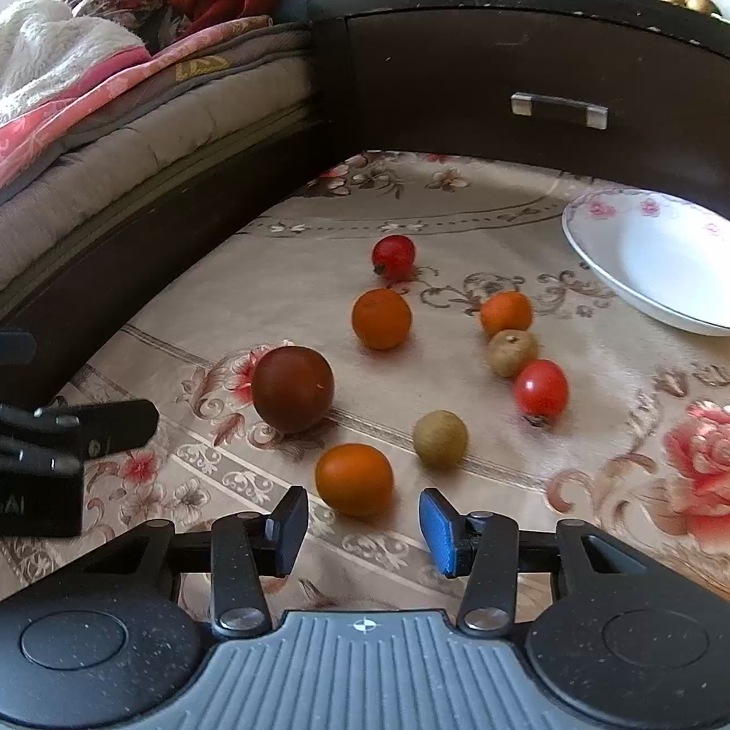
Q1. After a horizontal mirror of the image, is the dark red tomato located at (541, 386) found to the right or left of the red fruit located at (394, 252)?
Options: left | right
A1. left

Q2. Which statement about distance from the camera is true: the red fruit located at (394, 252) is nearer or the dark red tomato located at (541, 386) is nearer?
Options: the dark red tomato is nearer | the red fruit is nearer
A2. the dark red tomato is nearer

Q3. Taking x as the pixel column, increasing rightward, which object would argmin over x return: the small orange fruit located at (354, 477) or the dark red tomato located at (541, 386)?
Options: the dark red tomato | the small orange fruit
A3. the small orange fruit

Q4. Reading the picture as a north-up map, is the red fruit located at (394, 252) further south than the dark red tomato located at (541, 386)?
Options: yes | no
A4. no

